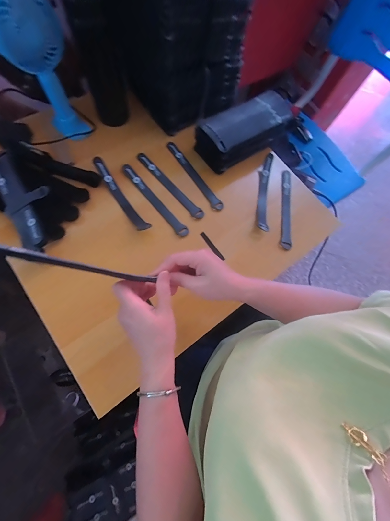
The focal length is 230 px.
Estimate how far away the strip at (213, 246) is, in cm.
44.3
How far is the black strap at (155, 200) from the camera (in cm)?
46.4
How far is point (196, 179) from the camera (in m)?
0.491
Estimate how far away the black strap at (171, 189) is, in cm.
48.2
